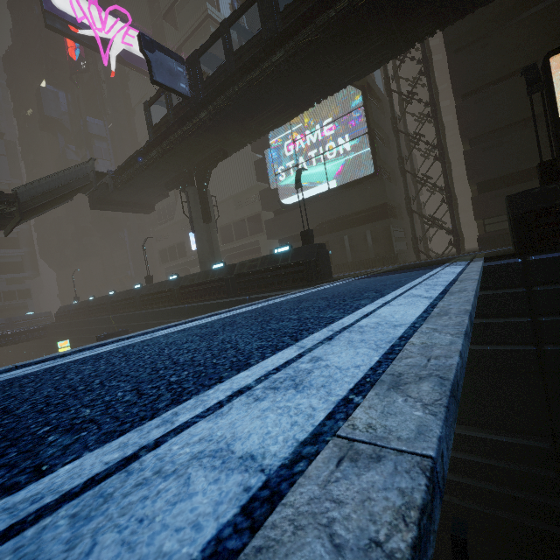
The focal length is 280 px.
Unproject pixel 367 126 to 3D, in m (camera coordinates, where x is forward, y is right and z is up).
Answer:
(21.02, 6.60, 11.53)

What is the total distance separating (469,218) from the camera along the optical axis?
2149 inches

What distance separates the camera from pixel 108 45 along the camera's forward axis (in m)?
36.9

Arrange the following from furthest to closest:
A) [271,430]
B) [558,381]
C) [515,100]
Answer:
[515,100]
[558,381]
[271,430]

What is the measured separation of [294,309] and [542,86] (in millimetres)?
13213

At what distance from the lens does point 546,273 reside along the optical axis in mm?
8477

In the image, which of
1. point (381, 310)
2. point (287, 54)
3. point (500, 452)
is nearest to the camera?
point (381, 310)

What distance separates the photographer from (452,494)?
1070 cm

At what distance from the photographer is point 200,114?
17641mm

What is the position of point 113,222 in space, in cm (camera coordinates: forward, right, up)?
(5262, -3133, 1077)

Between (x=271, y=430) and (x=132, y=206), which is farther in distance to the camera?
(x=132, y=206)

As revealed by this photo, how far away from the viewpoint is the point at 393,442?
0.78 meters

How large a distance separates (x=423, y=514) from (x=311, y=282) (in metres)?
13.5

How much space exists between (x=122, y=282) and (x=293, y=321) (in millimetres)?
60267

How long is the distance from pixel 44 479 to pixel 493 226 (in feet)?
74.0

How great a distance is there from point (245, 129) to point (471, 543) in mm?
24286

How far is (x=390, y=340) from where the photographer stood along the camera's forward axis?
1.93 meters

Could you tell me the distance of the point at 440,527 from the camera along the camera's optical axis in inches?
445

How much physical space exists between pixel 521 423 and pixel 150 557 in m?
12.9

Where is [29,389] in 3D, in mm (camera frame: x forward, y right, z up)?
(2232, -1999, -876)

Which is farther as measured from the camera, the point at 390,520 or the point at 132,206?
the point at 132,206

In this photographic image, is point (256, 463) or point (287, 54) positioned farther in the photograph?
point (287, 54)

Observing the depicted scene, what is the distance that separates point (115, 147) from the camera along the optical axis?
53.1 meters
